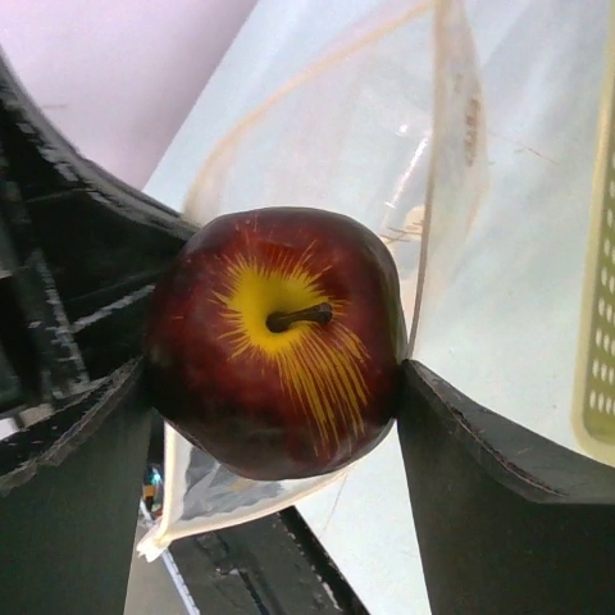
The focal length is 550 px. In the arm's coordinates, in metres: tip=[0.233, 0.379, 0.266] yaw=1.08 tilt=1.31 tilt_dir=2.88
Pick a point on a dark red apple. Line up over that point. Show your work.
Dark red apple: pixel (276, 349)
Going straight down, the gripper lands at: (276, 373)
Offset right in the image ≈ 0.016 m
Offset up in the image ≈ 0.000 m
Image right, in the arm's axes = (cos(yaw), sin(yaw)) = (cos(1.08), sin(1.08)) = (0.471, 0.882)
Image up, in the arm's axes = (-sin(yaw), cos(yaw)) = (-0.882, 0.471)
Move = offset right × image right + offset up × image up = 0.016 × (0.471, 0.882) + 0.000 × (-0.882, 0.471) = (0.008, 0.014) m
Goal = tip + move = (0.233, 0.379) + (0.008, 0.014) = (0.241, 0.393) m
Length of the move = √(0.008² + 0.014²) = 0.016 m
Lined up before moving (within 0.02 m)? 0.016 < 0.02, so yes
